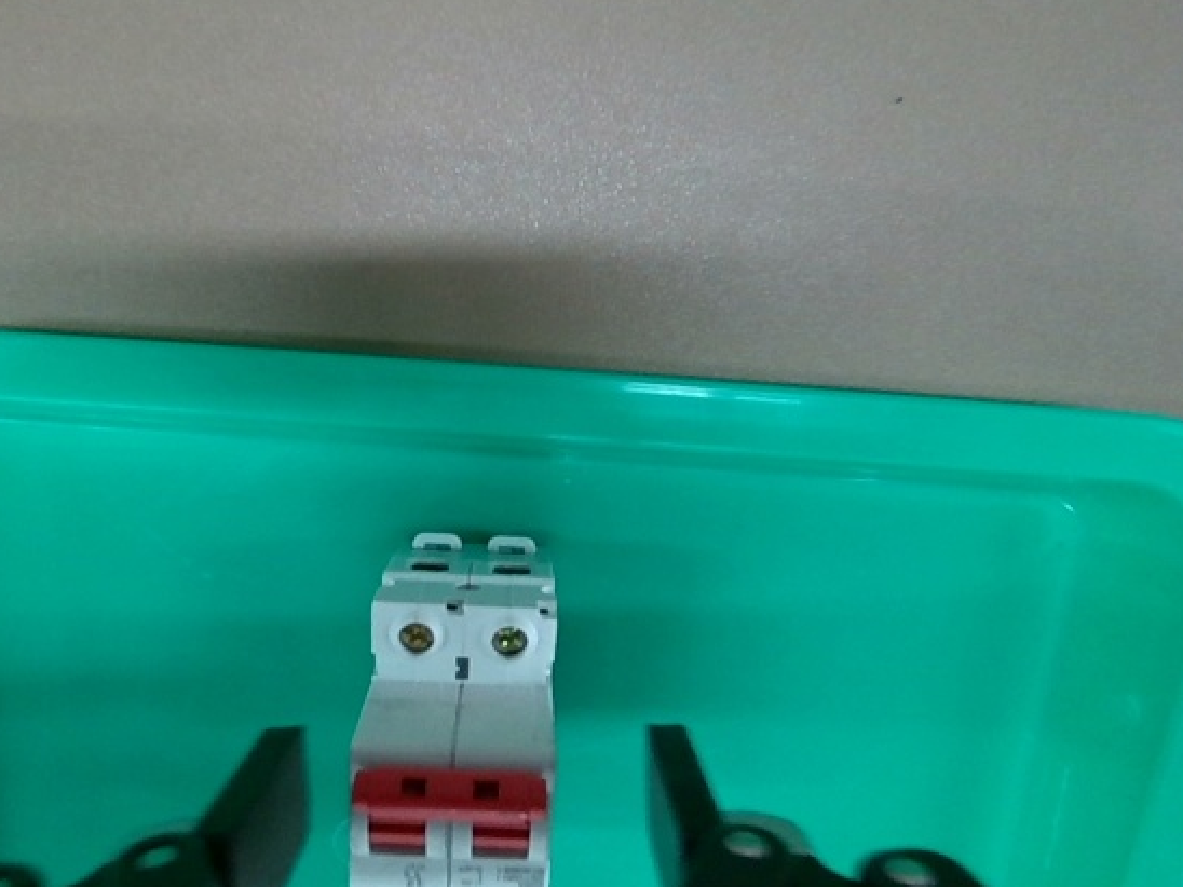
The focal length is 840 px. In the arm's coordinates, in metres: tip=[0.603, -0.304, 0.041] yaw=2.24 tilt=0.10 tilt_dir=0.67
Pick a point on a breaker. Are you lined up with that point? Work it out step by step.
Breaker: at (456, 810)
Going straight down, the gripper lands at: (474, 760)
Offset right in the image ≈ -0.001 m
Offset up in the image ≈ 0.006 m (measured parallel to the ground, though from here the point appears below the landing spot)
Image right, in the arm's axes = (cos(yaw), sin(yaw)) = (cos(2.24), sin(2.24)) = (-0.620, 0.784)
Image up, in the arm's axes = (-sin(yaw), cos(yaw)) = (-0.784, -0.620)
Move = offset right · image right + offset up · image up = -0.001 · (-0.620, 0.784) + 0.006 · (-0.784, -0.620) = (-0.004, -0.005) m
Goal = tip + move = (0.603, -0.304) + (-0.004, -0.005) = (0.599, -0.309) m
Length of the move = √((-0.004)² + (-0.005)²) = 0.006 m
Lined up (within 0.02 m)? 0.006 < 0.02, so yes
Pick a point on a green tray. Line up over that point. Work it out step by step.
Green tray: at (871, 432)
Going straight down, the gripper lands at: (474, 760)
Offset right in the image ≈ 0.083 m
Offset up in the image ≈ 0.059 m
Image right, in the arm's axes = (cos(yaw), sin(yaw)) = (cos(2.24), sin(2.24)) = (-0.620, 0.784)
Image up, in the arm's axes = (-sin(yaw), cos(yaw)) = (-0.784, -0.620)
Move = offset right · image right + offset up · image up = 0.083 · (-0.620, 0.784) + 0.059 · (-0.784, -0.620) = (-0.098, 0.028) m
Goal = tip + move = (0.603, -0.304) + (-0.098, 0.028) = (0.505, -0.276) m
Length of the move = √((-0.098)² + 0.028²) = 0.102 m
Lined up to begin with (within 0.02 m)? 0.102 ≥ 0.02, so no
